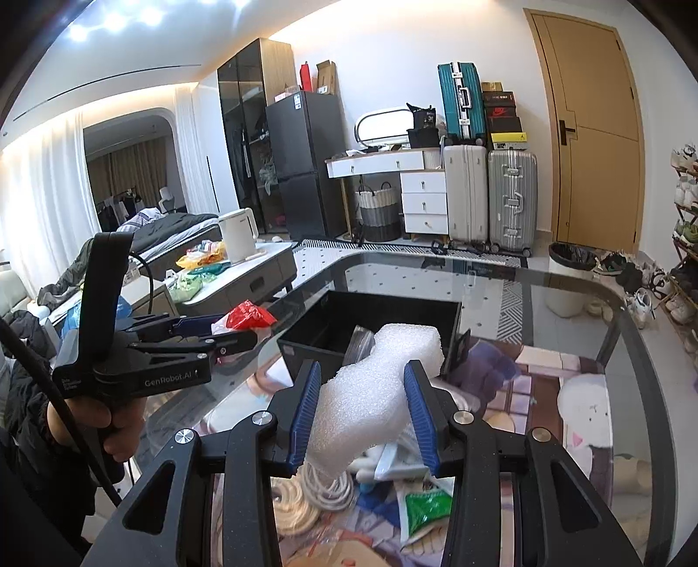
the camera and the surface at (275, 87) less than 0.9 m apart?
nope
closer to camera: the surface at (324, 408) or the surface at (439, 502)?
the surface at (324, 408)
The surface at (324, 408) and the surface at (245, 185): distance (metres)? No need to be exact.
3.2 m
